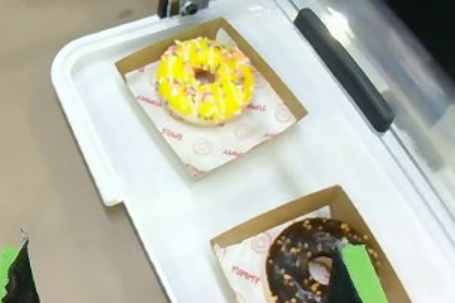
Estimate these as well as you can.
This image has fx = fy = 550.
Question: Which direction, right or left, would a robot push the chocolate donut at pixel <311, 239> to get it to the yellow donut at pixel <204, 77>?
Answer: Left.

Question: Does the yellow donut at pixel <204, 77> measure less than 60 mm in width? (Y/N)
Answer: N.

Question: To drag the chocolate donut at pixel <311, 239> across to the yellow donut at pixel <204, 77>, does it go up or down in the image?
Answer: Up.

